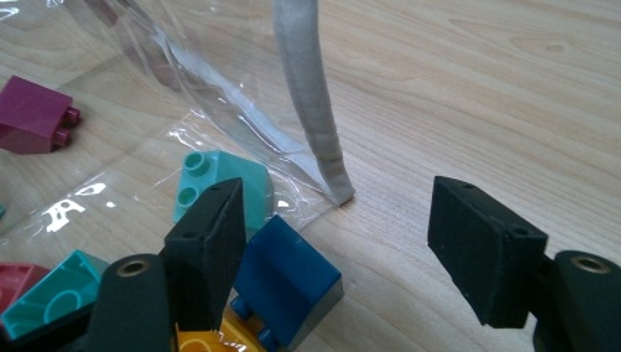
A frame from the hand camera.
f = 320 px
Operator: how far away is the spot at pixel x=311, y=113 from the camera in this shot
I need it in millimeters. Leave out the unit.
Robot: 92
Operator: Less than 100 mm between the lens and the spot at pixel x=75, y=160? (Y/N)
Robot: N
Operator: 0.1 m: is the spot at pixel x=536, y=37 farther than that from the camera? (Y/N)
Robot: Y
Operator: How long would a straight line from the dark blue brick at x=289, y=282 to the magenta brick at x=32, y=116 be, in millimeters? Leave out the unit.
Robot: 176
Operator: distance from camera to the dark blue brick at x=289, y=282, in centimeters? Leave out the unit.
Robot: 10.1
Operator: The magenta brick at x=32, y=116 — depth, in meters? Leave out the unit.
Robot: 0.174
